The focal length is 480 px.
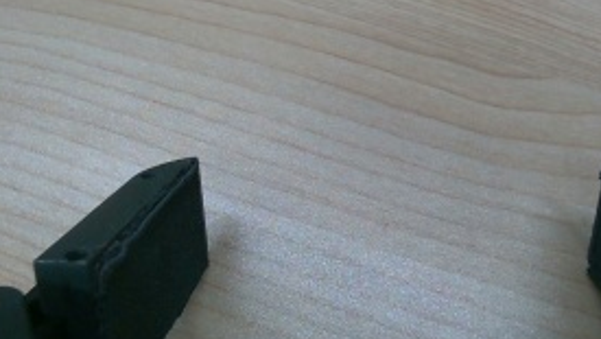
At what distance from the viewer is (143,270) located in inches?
2.76

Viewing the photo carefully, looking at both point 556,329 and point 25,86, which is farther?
point 25,86

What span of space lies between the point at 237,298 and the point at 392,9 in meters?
0.087

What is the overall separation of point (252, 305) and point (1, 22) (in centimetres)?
11.0

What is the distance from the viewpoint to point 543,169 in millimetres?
106

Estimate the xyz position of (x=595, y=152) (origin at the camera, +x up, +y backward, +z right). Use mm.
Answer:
(4, -106, 71)

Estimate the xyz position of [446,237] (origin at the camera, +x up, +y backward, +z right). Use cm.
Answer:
(-1.5, -10.2, 3.2)

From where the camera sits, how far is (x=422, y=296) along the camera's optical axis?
0.318 feet

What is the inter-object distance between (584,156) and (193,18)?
0.110m

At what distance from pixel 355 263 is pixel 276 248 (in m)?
0.017

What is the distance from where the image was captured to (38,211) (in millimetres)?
115

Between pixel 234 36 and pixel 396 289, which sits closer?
pixel 396 289

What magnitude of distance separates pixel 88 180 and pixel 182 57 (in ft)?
0.129

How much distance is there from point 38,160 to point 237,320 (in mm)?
64

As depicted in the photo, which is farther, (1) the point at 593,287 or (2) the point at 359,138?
(2) the point at 359,138

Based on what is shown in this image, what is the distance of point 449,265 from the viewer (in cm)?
9.9

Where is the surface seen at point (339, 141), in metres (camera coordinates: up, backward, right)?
(0.007, -0.115, 0.010)

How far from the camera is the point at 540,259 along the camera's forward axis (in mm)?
97

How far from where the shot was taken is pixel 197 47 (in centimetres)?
13.2

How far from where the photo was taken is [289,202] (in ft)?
0.360

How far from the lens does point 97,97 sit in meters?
0.128
